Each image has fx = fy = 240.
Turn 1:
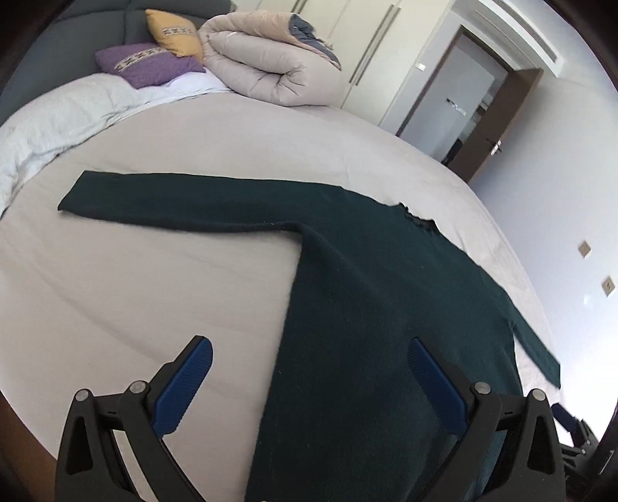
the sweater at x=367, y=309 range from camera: 26.1 centimeters
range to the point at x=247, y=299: 23.3 centimeters
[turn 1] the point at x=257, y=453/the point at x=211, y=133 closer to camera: the point at x=257, y=453
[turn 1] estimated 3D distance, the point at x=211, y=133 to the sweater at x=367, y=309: 50.0 centimeters
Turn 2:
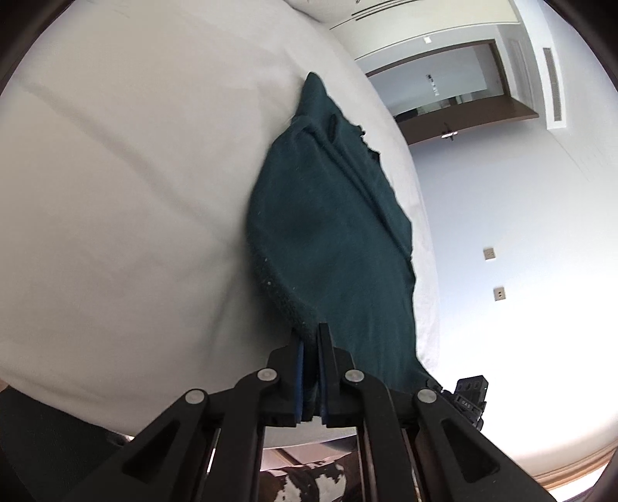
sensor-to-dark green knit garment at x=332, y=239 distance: 26.9 centimeters
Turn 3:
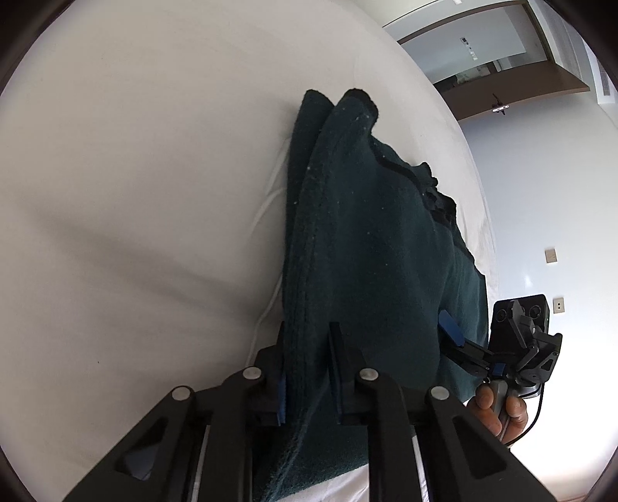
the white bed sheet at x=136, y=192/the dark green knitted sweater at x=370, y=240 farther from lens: the dark green knitted sweater
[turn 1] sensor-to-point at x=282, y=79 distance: 73.3 centimeters
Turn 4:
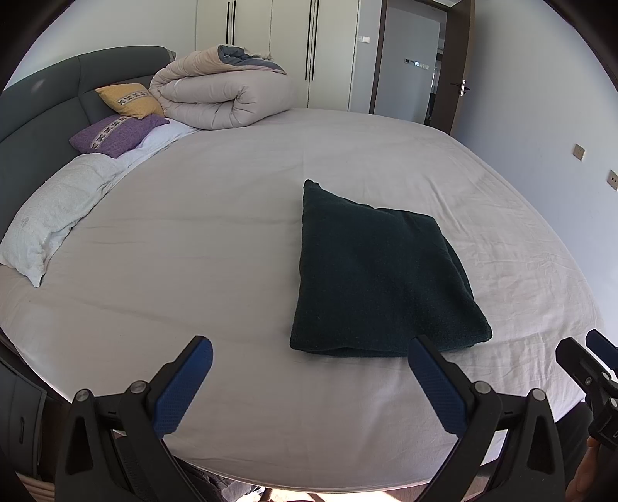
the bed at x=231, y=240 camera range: 35.5 centimeters
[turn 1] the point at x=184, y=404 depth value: 7.3 centimeters
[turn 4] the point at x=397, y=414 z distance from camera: 18.7 centimeters
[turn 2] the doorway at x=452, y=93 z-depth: 258.7 centimeters
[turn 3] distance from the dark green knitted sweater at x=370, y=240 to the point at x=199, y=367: 11.9 centimeters
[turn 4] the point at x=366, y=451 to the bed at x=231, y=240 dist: 33.2 centimeters
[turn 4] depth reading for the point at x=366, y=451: 16.3 centimeters
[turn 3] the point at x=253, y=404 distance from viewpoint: 6.7 centimeters
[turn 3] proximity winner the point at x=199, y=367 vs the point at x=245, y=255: the point at x=199, y=367
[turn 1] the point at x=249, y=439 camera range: 14.7 centimeters
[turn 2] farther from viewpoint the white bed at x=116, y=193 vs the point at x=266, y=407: the white bed at x=116, y=193
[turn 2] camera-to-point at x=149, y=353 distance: 10.4 centimeters
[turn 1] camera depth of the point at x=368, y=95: 174.8 centimeters
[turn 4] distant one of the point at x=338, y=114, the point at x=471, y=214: the point at x=338, y=114
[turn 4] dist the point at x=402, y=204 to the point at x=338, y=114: 104.8 centimeters
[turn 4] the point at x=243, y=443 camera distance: 16.4 centimeters
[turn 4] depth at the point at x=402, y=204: 45.4 centimeters
